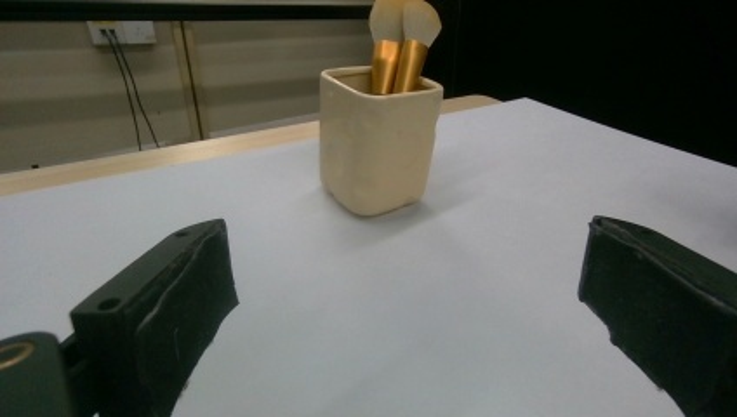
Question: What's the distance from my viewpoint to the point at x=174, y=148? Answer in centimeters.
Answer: It's about 46.2 cm away.

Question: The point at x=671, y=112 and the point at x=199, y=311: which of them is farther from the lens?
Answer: I'd go with the point at x=671, y=112.

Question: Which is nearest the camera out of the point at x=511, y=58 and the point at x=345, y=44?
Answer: Closer: the point at x=511, y=58

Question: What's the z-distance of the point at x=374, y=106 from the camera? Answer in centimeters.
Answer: Around 26.8 cm.

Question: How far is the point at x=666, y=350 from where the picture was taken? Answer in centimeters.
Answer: Depth: 7.0 cm.

